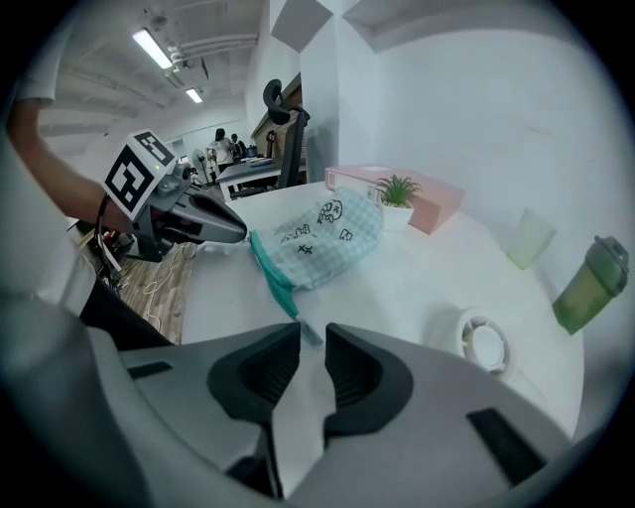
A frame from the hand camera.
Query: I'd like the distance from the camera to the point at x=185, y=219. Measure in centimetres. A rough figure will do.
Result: Roughly 14 cm from the viewpoint.
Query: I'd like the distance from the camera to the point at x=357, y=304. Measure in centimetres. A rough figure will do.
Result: Roughly 14 cm from the viewpoint.
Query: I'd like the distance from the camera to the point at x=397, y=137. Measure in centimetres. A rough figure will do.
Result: Roughly 47 cm from the viewpoint.
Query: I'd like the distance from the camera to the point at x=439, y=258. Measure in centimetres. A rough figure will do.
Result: Roughly 19 cm from the viewpoint.
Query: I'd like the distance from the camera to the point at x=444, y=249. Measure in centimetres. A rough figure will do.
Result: Roughly 20 cm from the viewpoint.
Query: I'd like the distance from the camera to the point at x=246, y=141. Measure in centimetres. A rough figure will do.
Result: Roughly 392 cm from the viewpoint.
